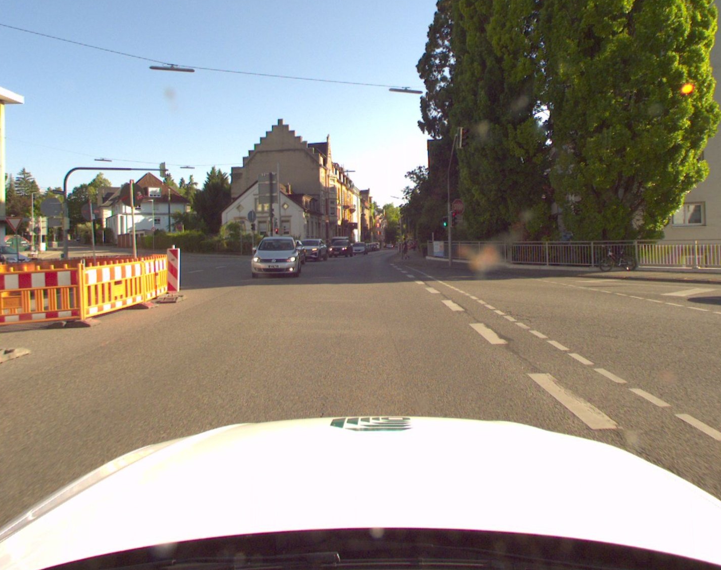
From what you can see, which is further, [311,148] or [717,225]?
[311,148]

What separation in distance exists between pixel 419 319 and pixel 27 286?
689cm

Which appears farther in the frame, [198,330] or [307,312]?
[307,312]

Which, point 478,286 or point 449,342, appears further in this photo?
point 478,286

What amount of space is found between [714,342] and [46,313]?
1045 cm

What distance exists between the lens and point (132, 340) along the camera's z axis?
735 cm

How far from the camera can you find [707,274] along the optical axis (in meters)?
18.4

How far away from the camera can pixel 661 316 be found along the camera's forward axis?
27.7 ft

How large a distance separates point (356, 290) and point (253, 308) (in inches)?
149

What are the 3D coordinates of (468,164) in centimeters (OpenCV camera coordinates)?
(573, -637, 2546)

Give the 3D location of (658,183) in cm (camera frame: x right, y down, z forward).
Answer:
(1205, -408, 1931)

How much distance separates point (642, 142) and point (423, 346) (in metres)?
16.6

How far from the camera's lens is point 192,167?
44.1 meters

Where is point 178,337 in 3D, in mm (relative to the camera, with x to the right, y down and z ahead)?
(-2773, 765, 7565)

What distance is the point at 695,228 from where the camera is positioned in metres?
26.3

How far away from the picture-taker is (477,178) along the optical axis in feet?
84.7

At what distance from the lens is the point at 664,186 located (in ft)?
61.9

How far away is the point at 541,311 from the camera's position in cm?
937

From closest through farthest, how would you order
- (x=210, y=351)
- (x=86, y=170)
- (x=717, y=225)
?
(x=210, y=351)
(x=86, y=170)
(x=717, y=225)

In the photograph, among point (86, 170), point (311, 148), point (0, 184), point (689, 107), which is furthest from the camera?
point (311, 148)

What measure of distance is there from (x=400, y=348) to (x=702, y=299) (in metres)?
8.37

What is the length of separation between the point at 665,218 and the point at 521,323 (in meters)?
17.3

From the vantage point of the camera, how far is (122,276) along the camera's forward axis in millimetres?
10140
